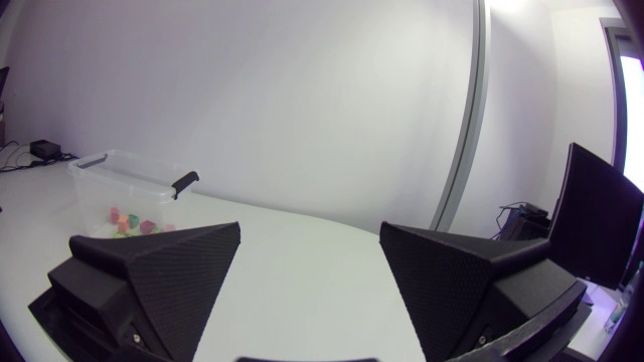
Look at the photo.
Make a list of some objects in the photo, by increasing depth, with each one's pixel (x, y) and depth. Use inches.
colorful small block: [122, 222]; 11.9 in
colorful small block: [147, 226]; 12.3 in

